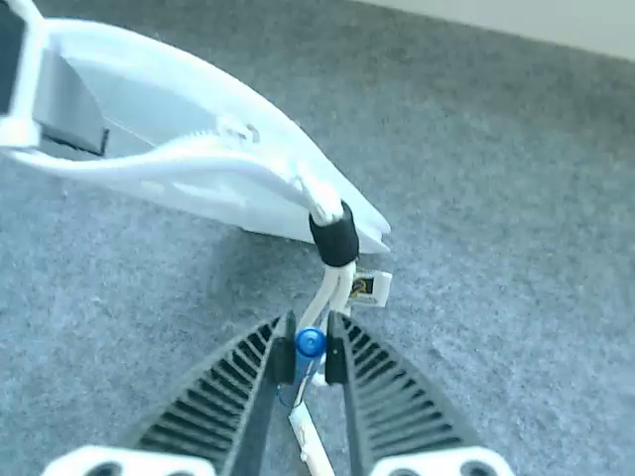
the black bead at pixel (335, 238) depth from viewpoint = 6.7 inches.
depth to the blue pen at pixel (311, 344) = 5.0 inches.
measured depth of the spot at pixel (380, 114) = 15.4 inches.
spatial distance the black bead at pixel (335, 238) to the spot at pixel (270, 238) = 7.0 inches.
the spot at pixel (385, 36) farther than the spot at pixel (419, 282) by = 5.0 inches.
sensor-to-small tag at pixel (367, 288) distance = 11.9 inches.
